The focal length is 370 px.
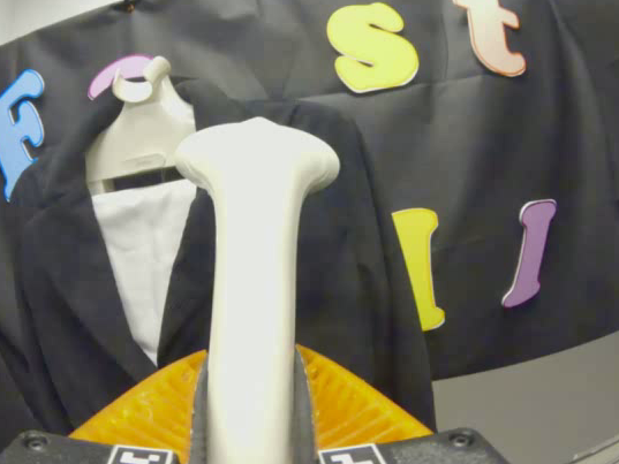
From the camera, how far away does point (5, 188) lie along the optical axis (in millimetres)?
714

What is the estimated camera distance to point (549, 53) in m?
0.70

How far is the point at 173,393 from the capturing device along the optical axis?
0.10 metres

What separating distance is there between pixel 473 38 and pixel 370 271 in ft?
2.48

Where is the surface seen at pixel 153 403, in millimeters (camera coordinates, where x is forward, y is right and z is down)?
(96, -45, 62)

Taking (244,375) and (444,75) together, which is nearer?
(244,375)

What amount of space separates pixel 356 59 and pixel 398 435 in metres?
0.81

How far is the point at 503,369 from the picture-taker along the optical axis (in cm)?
52.9

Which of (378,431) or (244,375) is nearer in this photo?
(378,431)

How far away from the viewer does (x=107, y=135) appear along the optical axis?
333mm

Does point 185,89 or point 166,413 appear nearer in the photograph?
point 166,413

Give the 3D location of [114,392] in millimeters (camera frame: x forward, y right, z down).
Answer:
(312, -192, 198)

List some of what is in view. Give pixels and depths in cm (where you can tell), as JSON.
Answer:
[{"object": "upright white steamer", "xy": [255, 290], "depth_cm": 13.0}, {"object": "grey counter", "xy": [580, 405]}, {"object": "dark jacket", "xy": [61, 290], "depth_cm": 29.3}]

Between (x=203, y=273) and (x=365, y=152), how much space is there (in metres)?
0.20

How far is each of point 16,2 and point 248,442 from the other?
1635 mm

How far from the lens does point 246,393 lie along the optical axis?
0.354 feet

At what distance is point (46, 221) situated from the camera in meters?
0.30

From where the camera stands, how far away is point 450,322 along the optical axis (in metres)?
0.79
